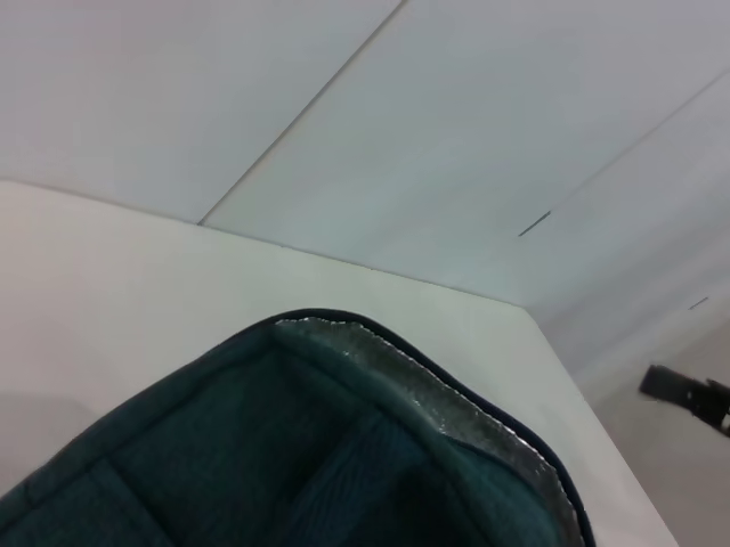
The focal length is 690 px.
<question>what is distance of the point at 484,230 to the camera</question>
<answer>Close to 745mm.</answer>
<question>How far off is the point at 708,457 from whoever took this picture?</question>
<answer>It's roughly 1644mm from the lens.</answer>
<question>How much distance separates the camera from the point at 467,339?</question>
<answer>Around 795mm.</answer>
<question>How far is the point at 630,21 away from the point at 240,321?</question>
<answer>Roughly 374mm.</answer>
